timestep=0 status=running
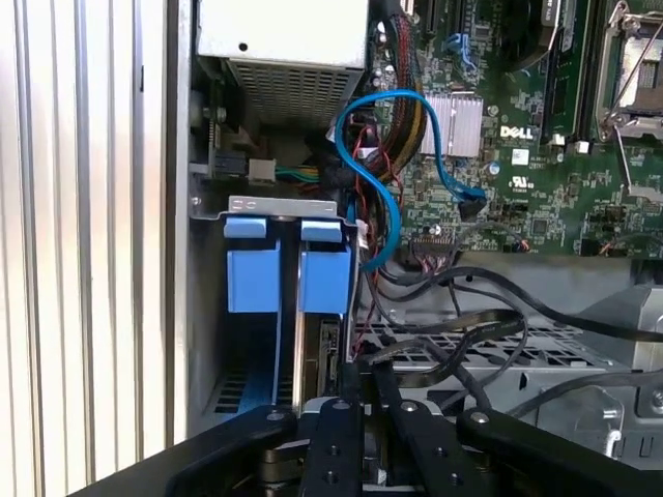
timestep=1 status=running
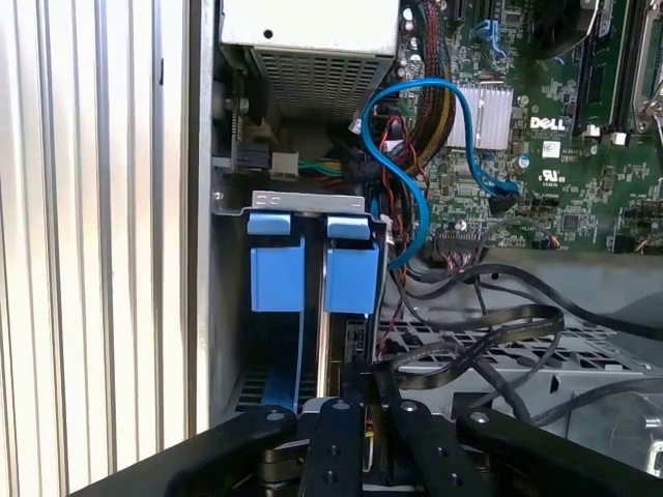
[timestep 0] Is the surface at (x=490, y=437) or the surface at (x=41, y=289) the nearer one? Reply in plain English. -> The surface at (x=490, y=437), I think.
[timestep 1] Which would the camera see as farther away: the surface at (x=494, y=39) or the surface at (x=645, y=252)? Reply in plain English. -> That would be the surface at (x=645, y=252).
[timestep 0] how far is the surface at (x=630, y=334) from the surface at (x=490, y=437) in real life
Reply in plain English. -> About 22.0cm apart.
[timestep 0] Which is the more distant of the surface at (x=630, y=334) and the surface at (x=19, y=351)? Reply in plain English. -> I'd go with the surface at (x=19, y=351).
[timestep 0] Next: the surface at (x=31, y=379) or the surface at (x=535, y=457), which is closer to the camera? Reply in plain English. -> I'd say the surface at (x=535, y=457).
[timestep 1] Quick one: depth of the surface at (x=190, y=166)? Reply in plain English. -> Its depth is about 30.9cm.
